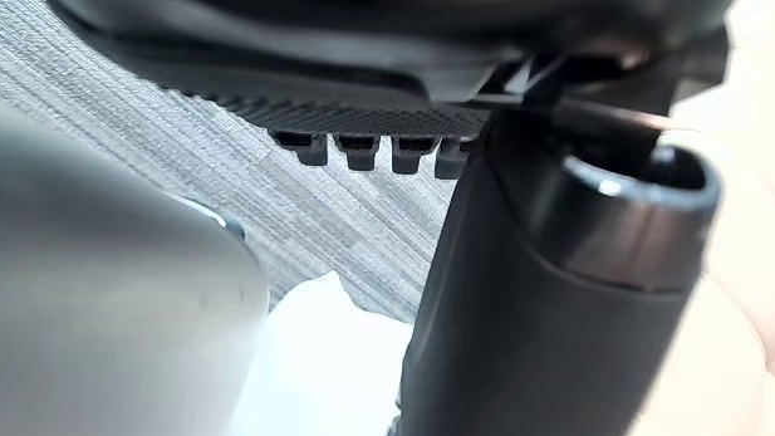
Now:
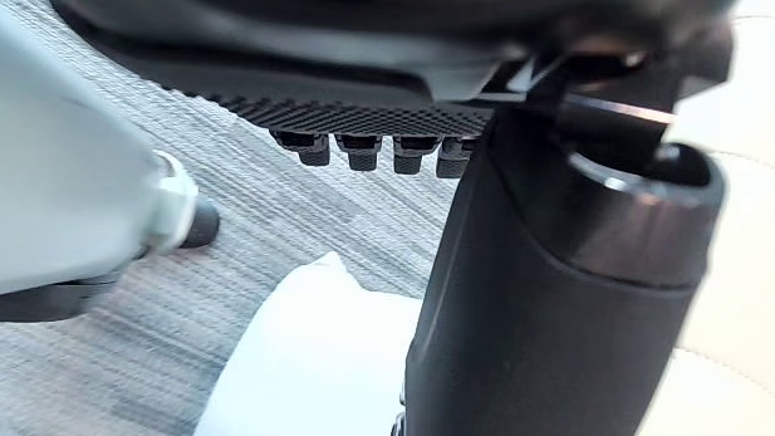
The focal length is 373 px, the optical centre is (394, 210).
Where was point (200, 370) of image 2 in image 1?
hidden
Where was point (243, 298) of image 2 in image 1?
hidden
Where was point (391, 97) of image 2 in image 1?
on the gripper
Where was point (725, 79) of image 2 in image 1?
on the gripper
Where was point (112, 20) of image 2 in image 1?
on the gripper
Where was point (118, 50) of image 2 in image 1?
on the gripper
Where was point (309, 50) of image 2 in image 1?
on the gripper
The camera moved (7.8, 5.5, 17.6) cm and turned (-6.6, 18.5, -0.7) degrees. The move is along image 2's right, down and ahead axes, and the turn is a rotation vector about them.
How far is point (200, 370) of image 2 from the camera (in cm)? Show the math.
Same point in image 1: hidden, so can't triangulate
Depth by eye ≈ 51.2 cm
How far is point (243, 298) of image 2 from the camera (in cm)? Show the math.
Same point in image 1: hidden, so can't triangulate
Depth by eye ≈ 52.6 cm
